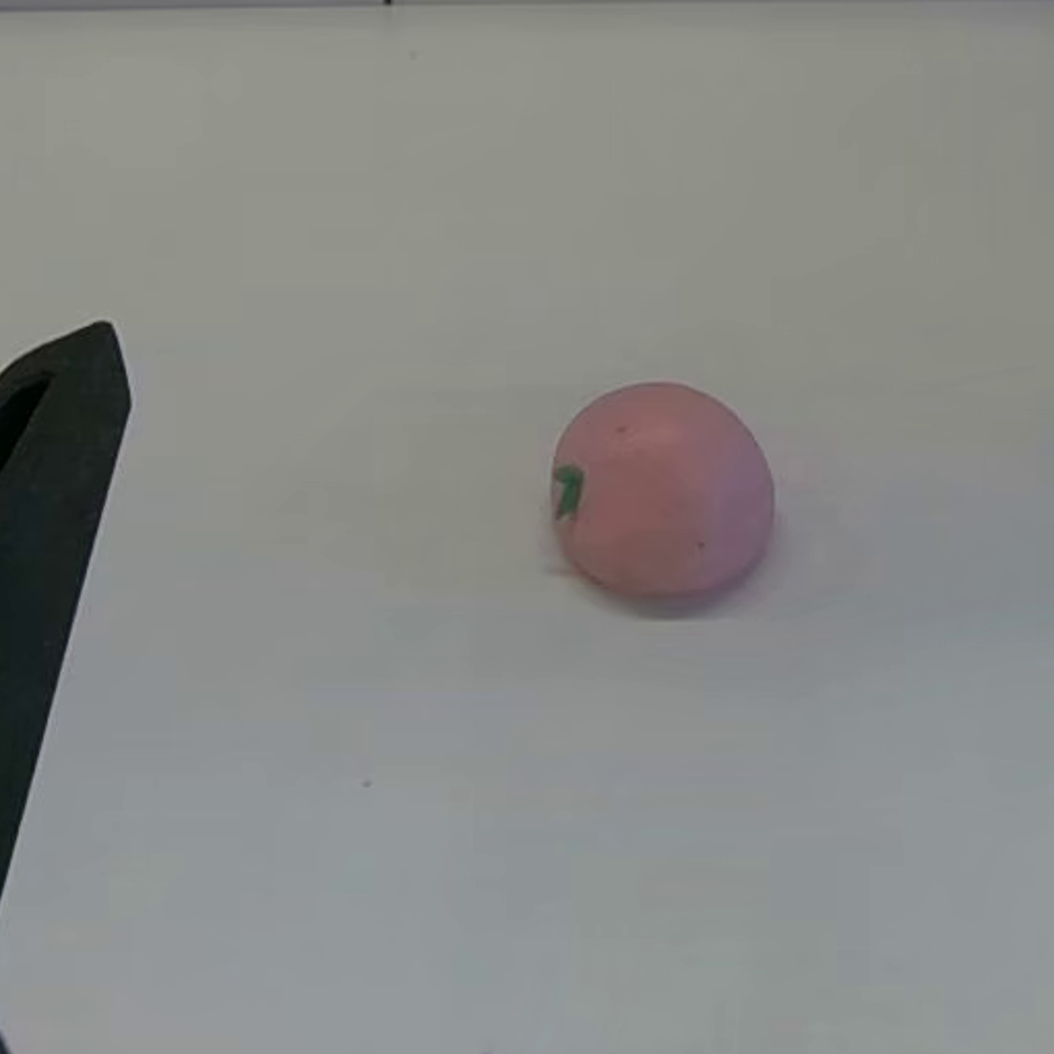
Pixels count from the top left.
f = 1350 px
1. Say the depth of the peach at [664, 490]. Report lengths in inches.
~15.4 inches
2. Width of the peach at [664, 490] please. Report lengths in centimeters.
~6.8 centimeters
